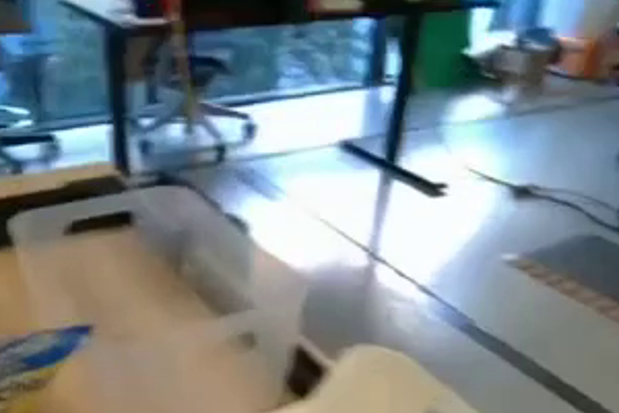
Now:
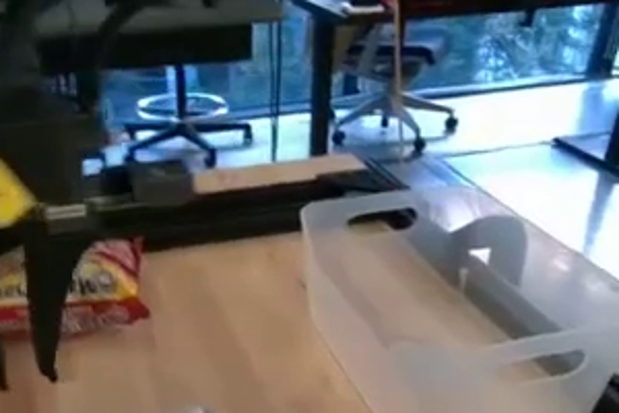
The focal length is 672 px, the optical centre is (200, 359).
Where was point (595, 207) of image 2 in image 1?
[379, 201]
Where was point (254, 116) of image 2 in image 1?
[63, 127]
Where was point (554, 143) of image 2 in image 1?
[340, 145]
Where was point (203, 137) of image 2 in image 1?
[7, 150]
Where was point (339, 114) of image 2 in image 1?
[143, 123]
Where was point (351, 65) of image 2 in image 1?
[150, 75]
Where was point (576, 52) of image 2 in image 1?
[362, 62]
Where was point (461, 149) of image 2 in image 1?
[258, 153]
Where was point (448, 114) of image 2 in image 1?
[244, 120]
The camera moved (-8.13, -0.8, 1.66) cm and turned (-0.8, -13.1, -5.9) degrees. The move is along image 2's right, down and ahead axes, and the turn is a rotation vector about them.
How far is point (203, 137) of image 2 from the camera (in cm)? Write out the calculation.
Match in image 1: (7, 150)
Lens distortion: small
Corrected for the turn = (7, 150) rotated by (0.8, 13.1, 5.9) degrees = (187, 137)
Parallax in x = 187 - 203 = -16 px
Pixels from centre = 187 - 200 = -13 px
Depth = (focal length * move right - pixels from centre * move ahead) / parallax = (672 * (-8.13) - (-13) * 1.66) / (-16) = (-5463.36 - (-21.58)) / (-16) = -5441.78 / (-16) = 340.1 cm
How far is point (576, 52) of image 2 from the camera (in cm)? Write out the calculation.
Match in image 1: (362, 62)
Lens distortion: small
Corrected for the turn = (362, 62) rotated by (0.8, 13.1, 5.9) degrees = (574, 51)
Parallax in x = 574 - 576 = -2 px, too small to triangulate
Estimated depth ≈ 371.5 cm
